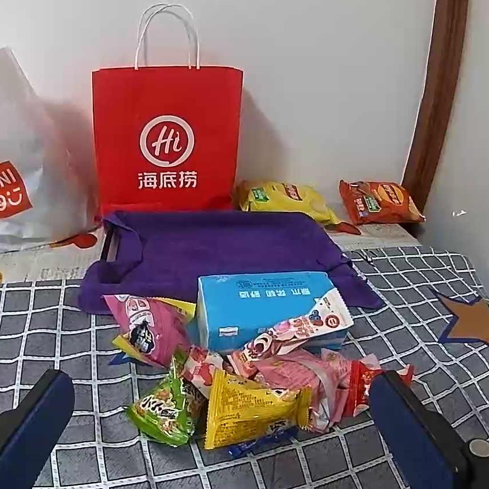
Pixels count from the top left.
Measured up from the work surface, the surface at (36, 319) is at zero millimetres.
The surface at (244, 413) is fifty-three millimetres above the work surface.
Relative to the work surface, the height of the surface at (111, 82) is two hundred forty-seven millimetres.
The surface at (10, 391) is zero millimetres above the work surface.
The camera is two hundred eighty-seven millimetres above the work surface.
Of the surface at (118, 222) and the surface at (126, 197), the surface at (118, 222) is lower.
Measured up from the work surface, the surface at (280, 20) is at three hundred sixty-nine millimetres.
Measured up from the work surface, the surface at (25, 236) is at twenty millimetres.
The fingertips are one hundred eighty-four millimetres off the work surface.
